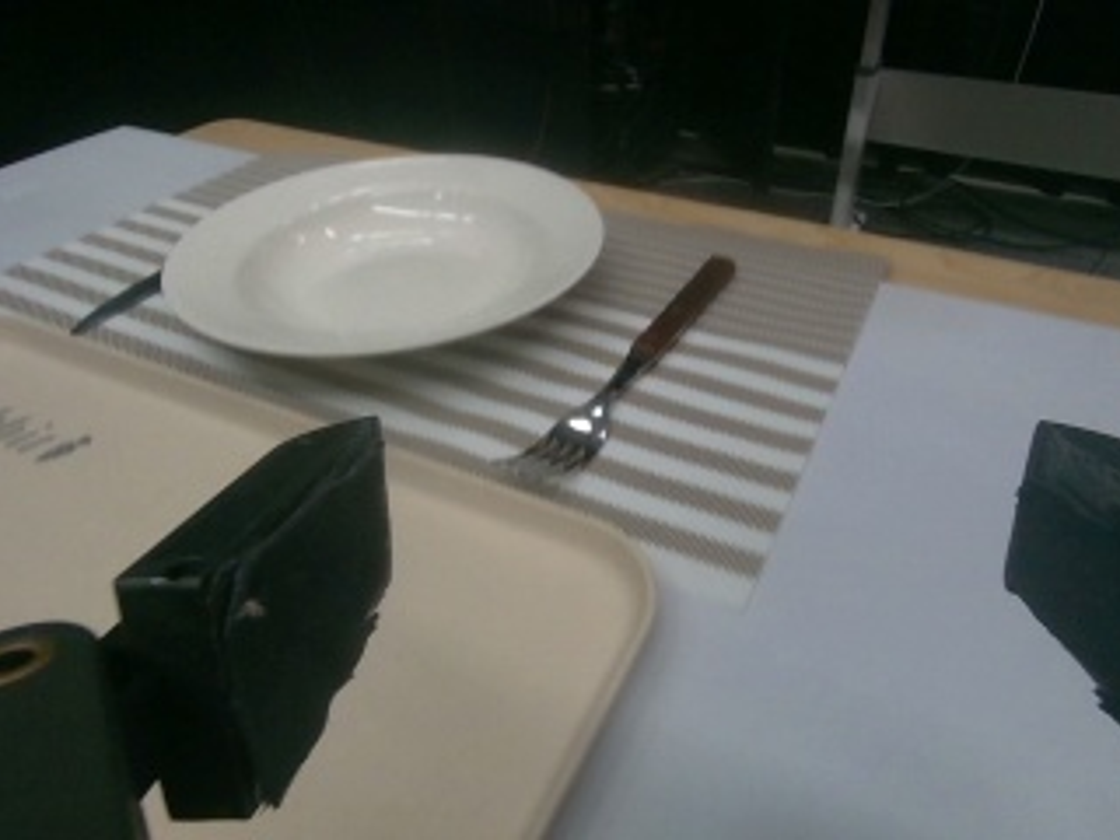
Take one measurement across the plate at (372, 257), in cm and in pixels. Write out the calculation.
True size ≈ 20.5 cm
Edge pixels: (164, 280), (599, 232)
Size in the image = √((599 − 164)² + (280 − 232)²) = 438 px
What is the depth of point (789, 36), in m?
1.65
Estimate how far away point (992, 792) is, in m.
0.20
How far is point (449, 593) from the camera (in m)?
0.25
